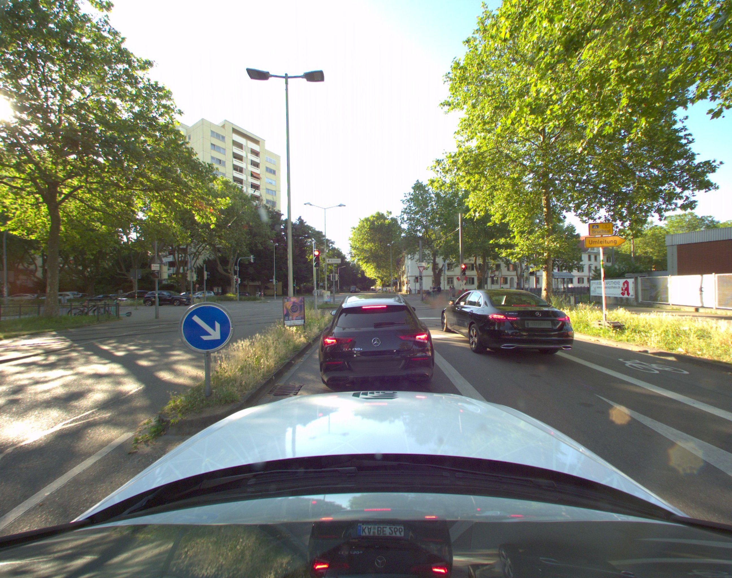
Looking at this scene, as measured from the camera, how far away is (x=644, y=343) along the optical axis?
22.1 ft

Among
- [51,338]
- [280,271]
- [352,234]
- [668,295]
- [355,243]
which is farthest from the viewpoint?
[355,243]

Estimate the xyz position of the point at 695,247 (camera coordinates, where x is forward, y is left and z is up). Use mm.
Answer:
(19371, -22984, 2764)

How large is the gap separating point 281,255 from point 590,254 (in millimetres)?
76797

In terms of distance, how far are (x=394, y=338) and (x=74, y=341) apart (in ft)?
38.2

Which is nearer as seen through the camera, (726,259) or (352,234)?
(726,259)

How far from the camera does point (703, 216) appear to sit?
76.9 m

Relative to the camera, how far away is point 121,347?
26.3 ft

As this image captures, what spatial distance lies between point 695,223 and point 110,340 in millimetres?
121948

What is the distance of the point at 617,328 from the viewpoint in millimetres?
8222

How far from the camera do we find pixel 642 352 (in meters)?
6.24

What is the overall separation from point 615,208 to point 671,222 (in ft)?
314

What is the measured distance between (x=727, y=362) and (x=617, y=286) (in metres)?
18.3

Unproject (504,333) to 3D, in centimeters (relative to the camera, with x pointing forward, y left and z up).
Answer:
(535, -261, -89)

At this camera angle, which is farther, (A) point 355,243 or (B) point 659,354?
(A) point 355,243

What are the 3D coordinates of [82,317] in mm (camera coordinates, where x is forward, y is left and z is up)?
(14591, 15383, -1588)

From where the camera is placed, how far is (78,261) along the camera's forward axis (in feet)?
137

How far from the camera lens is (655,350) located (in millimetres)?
6213

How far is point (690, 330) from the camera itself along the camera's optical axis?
6.94m

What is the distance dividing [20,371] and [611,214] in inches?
942

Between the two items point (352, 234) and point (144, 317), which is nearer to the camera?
point (144, 317)

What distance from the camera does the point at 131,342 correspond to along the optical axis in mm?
8837

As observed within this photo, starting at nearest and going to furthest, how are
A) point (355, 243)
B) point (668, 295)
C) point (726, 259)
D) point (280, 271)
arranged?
1. point (668, 295)
2. point (726, 259)
3. point (280, 271)
4. point (355, 243)
